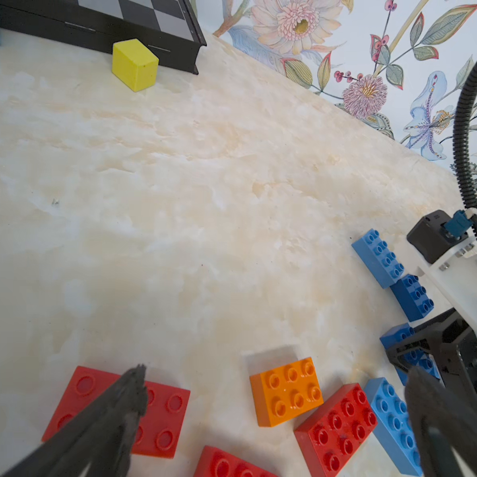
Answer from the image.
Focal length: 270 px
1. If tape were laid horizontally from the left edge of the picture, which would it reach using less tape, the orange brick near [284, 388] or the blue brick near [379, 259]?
the orange brick
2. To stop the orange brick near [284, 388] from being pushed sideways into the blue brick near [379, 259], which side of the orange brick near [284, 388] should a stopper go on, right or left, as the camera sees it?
right
